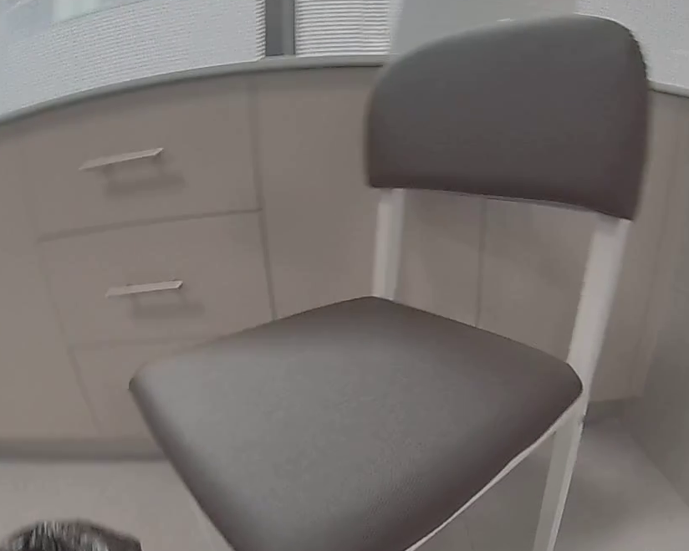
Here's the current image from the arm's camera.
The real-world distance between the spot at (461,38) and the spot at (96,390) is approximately 0.923 meters.
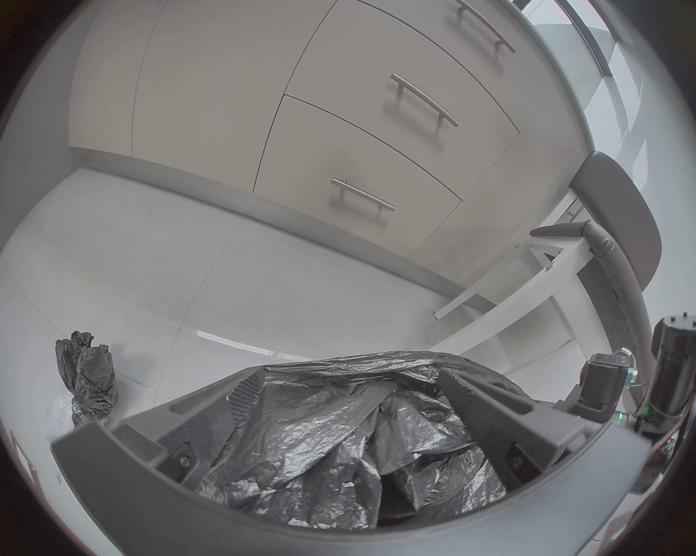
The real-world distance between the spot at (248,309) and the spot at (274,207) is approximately 0.283 meters.
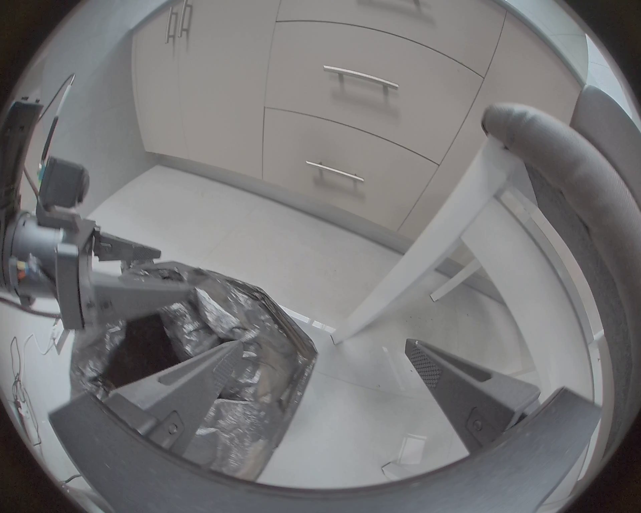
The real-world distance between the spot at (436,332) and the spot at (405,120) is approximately 0.561 meters.
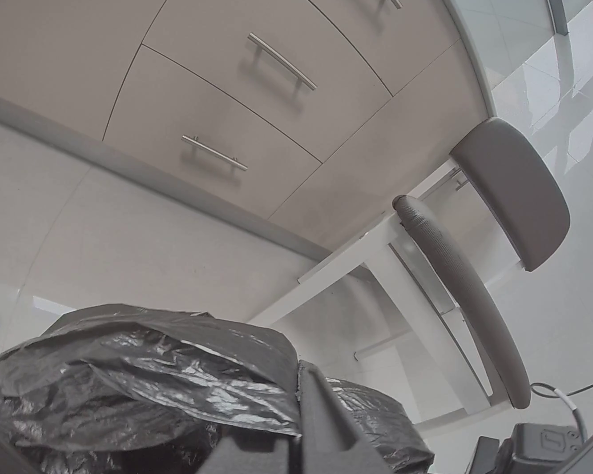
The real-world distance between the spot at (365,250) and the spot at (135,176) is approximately 0.581 meters.
